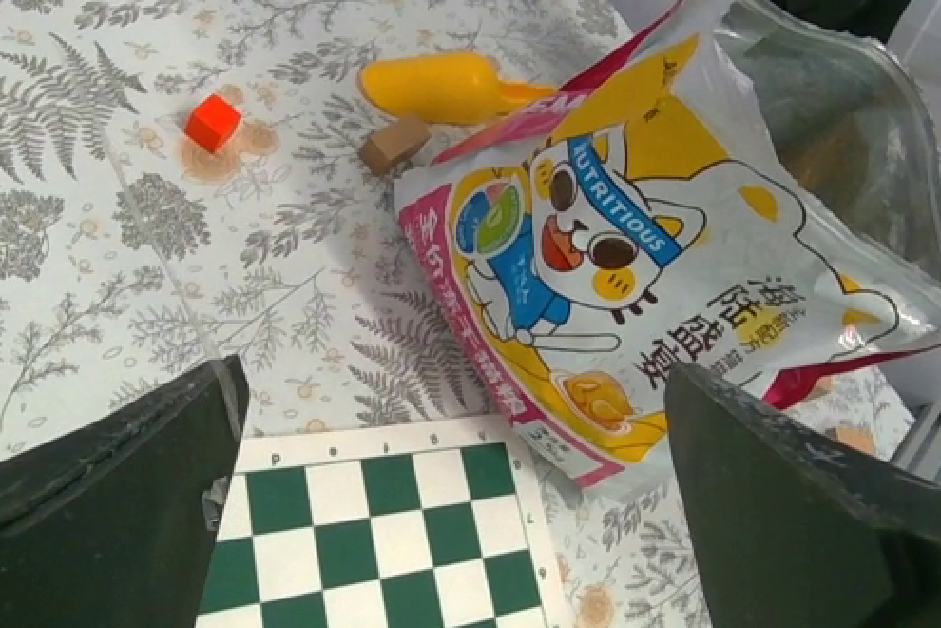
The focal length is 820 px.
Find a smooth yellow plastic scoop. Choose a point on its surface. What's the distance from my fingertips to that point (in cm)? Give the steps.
Where the fingertips would meet: at (452, 378), depth ≈ 14.9 cm
Smooth yellow plastic scoop: at (434, 86), depth ≈ 65.3 cm
Ahead = object depth - fingertip depth = 65.3 - 14.9 = 50.4 cm
Right of the fingertips ≈ -2.2 cm
Down from the fingertips ≈ -16.9 cm
Distance = √(ahead² + right² + down²) = √(50.4² + (-2.2)² + (-16.9)²) = 53.2 cm
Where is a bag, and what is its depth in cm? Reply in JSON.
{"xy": [630, 252], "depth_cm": 43.6}
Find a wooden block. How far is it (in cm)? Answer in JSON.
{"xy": [402, 137], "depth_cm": 62.4}
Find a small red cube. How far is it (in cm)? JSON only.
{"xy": [210, 124], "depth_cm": 54.7}
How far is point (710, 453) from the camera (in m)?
0.126
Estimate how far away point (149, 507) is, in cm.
10.7
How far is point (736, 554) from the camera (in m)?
0.114
